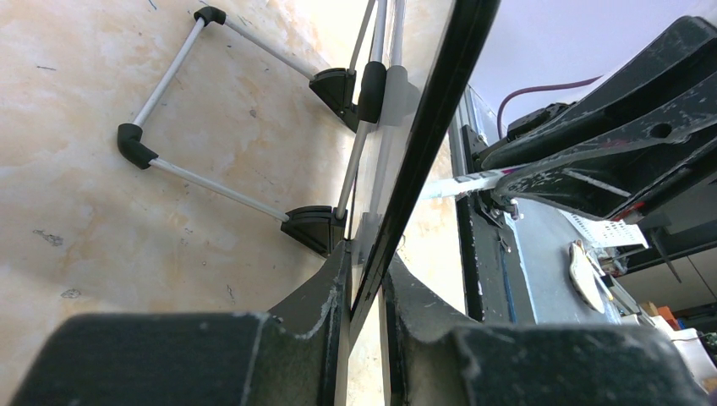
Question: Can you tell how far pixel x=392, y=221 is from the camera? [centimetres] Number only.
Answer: 8.3

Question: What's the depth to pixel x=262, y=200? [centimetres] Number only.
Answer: 24.1

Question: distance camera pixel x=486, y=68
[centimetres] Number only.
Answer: 77.1

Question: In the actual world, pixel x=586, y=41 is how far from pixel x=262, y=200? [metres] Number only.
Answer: 0.754

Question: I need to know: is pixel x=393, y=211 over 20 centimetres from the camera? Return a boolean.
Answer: false

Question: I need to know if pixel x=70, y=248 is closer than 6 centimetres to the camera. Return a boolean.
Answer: false

